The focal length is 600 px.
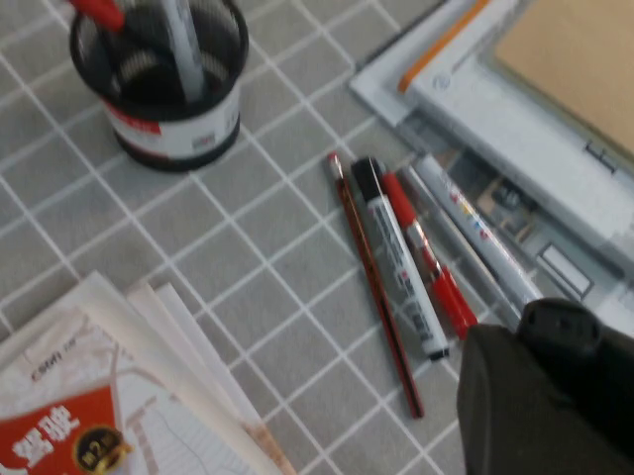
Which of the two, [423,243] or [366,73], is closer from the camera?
[423,243]

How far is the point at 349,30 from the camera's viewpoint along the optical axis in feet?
1.442

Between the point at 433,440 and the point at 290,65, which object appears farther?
the point at 290,65

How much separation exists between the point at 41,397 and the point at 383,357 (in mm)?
198

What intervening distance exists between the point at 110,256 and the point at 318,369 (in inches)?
5.82

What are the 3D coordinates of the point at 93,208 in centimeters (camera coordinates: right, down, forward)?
(-13.8, -2.4, 38.4)

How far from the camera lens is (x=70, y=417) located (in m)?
0.316

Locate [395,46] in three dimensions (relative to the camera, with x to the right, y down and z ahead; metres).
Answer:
(0.062, -0.145, 0.438)

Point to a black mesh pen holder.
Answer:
[163,89]

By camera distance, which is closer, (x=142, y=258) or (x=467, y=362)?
(x=467, y=362)

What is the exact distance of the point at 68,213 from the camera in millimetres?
381

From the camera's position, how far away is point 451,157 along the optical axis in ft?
1.383

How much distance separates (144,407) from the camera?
1.054ft

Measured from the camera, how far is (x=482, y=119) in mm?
409

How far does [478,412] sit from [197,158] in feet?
1.052

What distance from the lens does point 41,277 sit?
1.210 feet

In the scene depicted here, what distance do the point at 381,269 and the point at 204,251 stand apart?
0.116 m

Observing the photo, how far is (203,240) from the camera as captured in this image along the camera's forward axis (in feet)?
1.268
